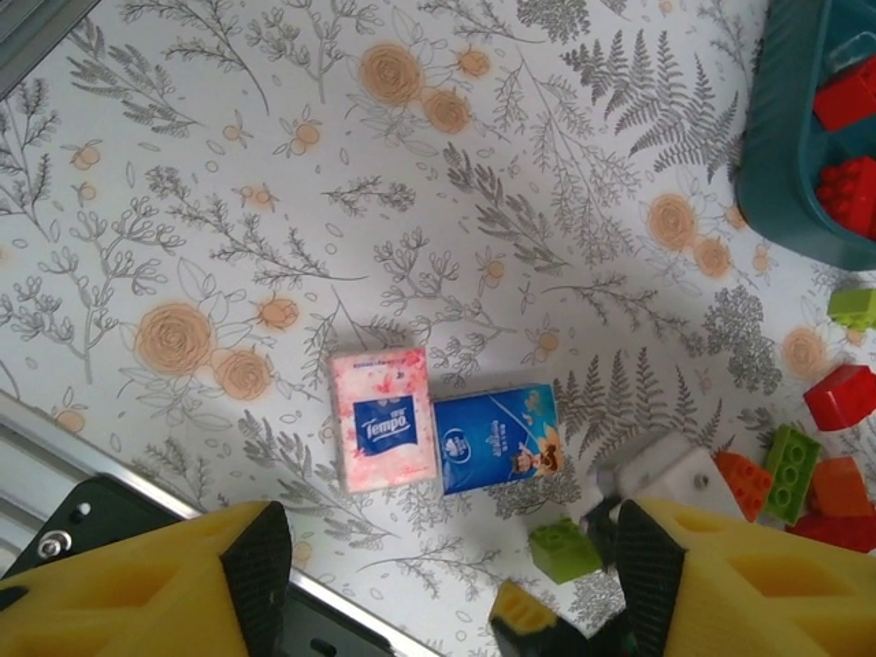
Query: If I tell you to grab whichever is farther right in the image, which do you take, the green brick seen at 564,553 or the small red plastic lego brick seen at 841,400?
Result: the small red plastic lego brick
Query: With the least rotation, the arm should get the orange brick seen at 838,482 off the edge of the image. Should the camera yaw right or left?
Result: left
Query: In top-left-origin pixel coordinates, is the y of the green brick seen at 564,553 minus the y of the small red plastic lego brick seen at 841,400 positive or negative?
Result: positive
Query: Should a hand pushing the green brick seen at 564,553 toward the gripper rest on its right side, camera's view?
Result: yes
